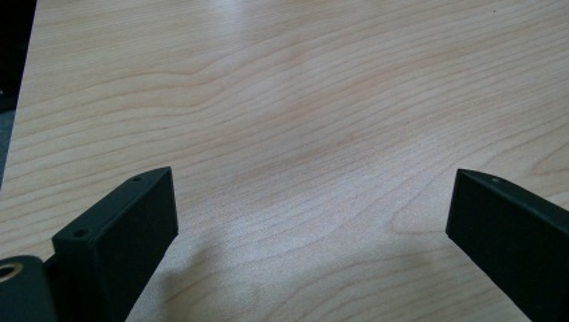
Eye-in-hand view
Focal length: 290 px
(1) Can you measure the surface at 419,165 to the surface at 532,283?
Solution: 0.066 m.
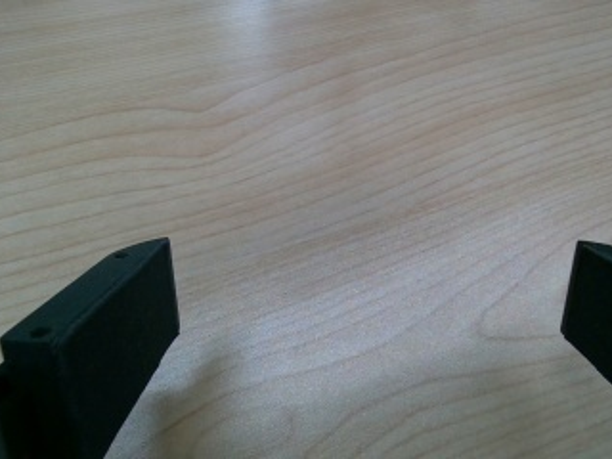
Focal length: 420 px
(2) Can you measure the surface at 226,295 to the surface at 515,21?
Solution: 0.187 m.
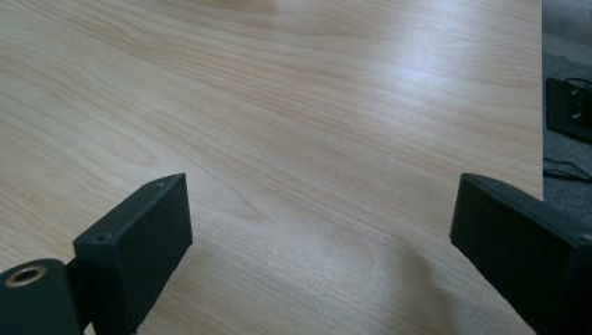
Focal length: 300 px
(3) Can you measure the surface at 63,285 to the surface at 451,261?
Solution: 0.111 m.
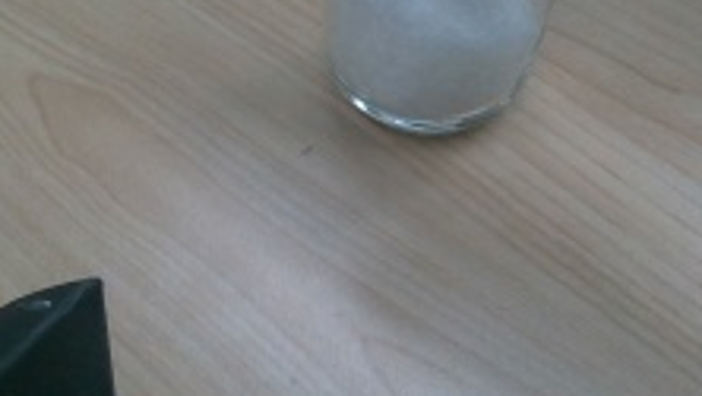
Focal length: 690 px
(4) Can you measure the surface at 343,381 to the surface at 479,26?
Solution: 0.089 m.
